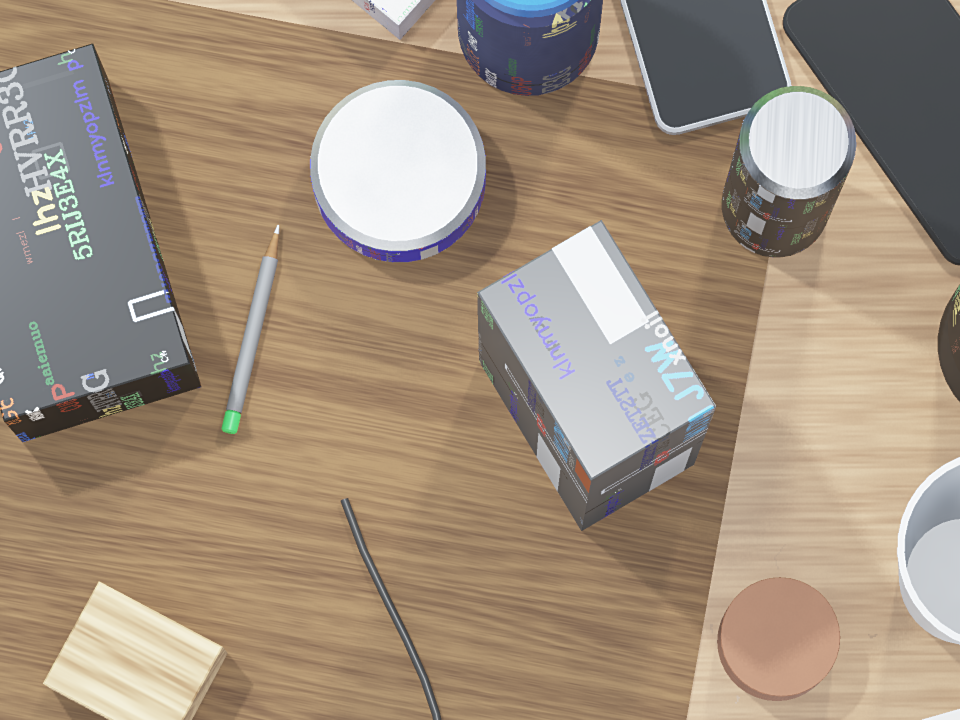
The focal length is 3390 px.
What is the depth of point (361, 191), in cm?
163.3
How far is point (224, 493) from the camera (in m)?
1.642
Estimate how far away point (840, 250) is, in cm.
166.3
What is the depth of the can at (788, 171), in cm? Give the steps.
True size: about 5.1 cm
Edge pixels: (734, 154), (841, 189)
Size in the image = sqrt((841 - 734)^2 + (189 - 154)^2) = 113 px
Depth = focal length * true size / size in the image = 3390 * 5.1 / 113 = 153.0 cm
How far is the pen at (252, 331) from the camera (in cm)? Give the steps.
True size: about 10.6 cm
Edge pixels: (228, 432), (278, 225)
Size in the image = sqrt((278 - 228)^2 + (432 - 225)^2) = 213 px
Depth = focal length * true size / size in the image = 3390 * 10.6 / 213 = 168.7 cm
